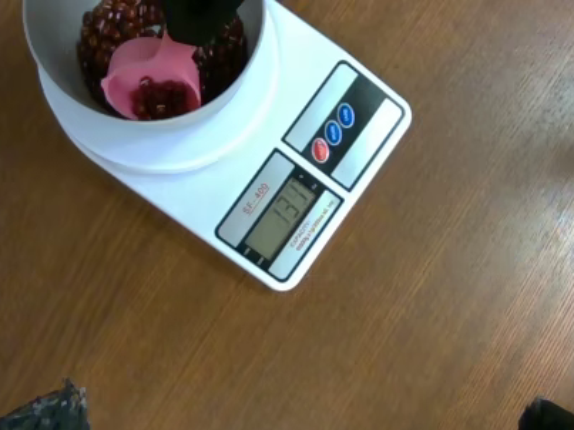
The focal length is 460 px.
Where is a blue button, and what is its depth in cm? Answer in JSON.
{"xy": [345, 111], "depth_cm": 30.4}
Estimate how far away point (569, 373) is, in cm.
32.5
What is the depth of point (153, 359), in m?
0.31
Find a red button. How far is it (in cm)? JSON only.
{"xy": [319, 147], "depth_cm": 30.1}
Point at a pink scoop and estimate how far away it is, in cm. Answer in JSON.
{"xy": [153, 57], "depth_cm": 22.6}
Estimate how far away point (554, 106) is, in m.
0.34
